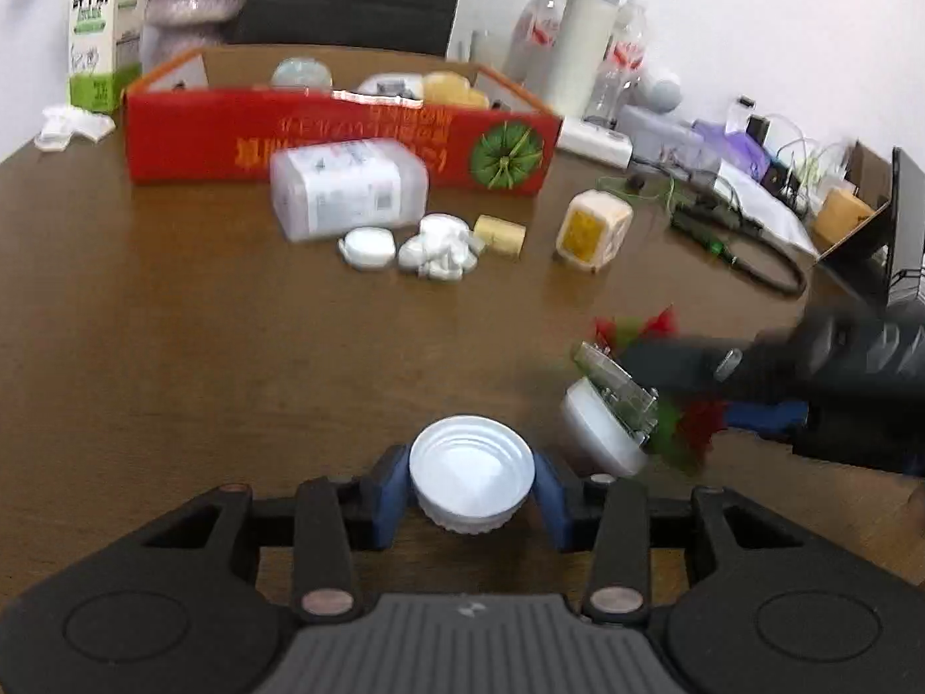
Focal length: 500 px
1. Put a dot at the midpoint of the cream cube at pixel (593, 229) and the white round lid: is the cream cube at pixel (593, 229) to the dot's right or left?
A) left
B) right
B)
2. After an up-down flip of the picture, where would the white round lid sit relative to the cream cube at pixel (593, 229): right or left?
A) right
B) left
B)
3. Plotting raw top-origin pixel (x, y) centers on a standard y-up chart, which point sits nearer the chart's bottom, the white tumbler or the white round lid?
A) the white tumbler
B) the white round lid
A)
